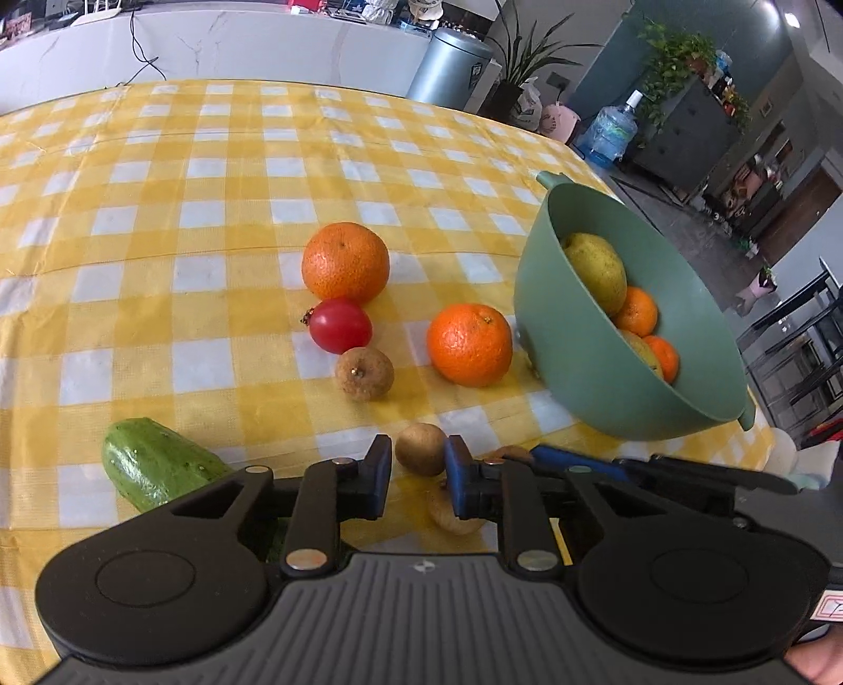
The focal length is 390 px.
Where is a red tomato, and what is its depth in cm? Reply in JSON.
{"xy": [339, 325], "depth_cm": 18.3}
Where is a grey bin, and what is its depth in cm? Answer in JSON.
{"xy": [452, 64], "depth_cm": 121.1}
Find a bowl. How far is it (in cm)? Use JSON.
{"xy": [615, 378], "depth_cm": 17.6}
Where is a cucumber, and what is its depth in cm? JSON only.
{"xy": [153, 464], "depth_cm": 10.6}
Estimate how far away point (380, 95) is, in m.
0.417
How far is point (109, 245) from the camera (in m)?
0.174
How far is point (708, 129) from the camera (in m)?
2.080
